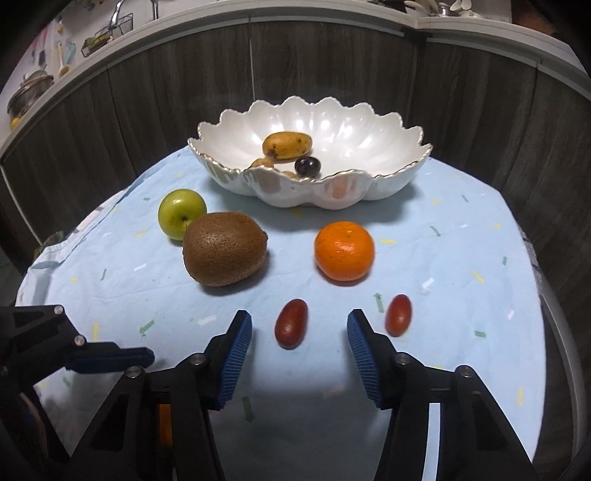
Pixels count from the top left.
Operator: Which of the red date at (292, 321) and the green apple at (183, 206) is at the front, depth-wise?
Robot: red date
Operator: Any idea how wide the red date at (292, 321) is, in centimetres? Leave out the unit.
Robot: 1.8
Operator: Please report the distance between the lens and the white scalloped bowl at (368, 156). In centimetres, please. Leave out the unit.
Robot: 29.1
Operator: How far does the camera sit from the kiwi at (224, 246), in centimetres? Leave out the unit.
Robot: 13.8
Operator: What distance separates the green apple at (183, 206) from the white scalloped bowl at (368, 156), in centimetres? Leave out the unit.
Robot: 24.9
